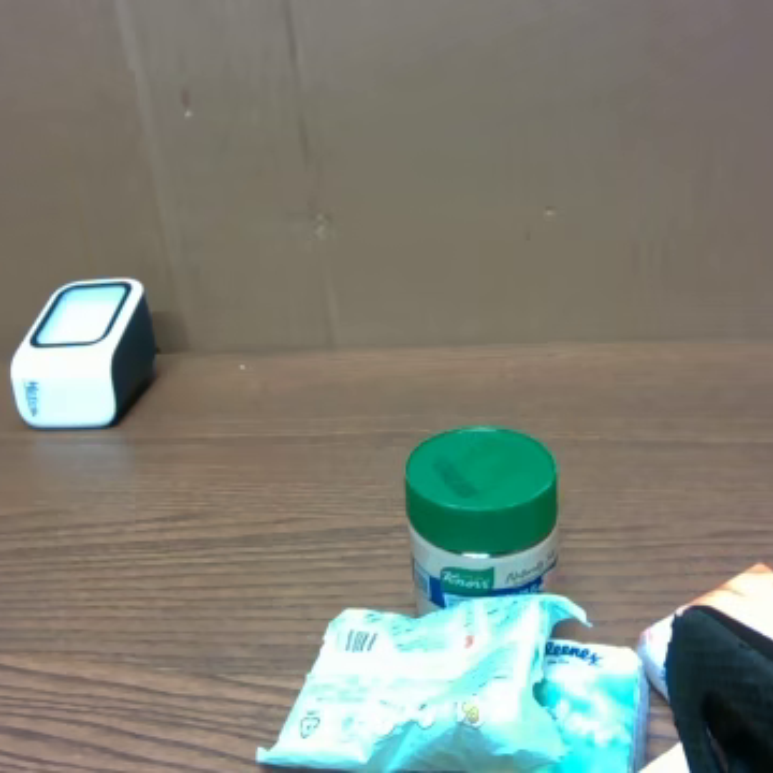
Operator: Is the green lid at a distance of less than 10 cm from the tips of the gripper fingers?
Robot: no
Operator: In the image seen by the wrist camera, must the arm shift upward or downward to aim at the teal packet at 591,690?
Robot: down
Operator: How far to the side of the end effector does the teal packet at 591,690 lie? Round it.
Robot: right: 9 cm
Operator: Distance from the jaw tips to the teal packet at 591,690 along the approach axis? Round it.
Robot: approx. 12 cm
